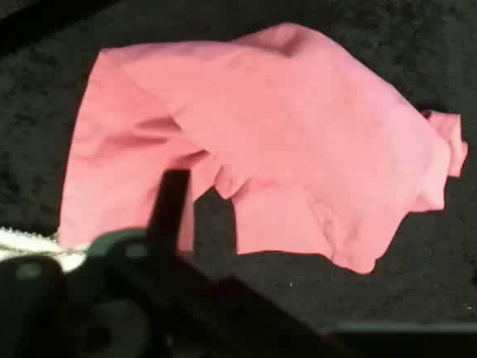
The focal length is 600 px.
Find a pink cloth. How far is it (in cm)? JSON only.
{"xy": [305, 137], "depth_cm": 39.0}
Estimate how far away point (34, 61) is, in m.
0.39
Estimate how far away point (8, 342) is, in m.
0.09
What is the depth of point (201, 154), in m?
0.43
